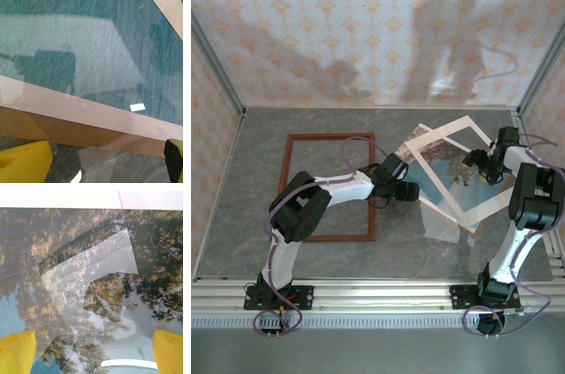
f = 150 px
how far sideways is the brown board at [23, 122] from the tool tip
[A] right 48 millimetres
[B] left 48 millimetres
[B]

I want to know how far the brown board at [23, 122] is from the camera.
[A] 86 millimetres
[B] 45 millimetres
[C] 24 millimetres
[A]

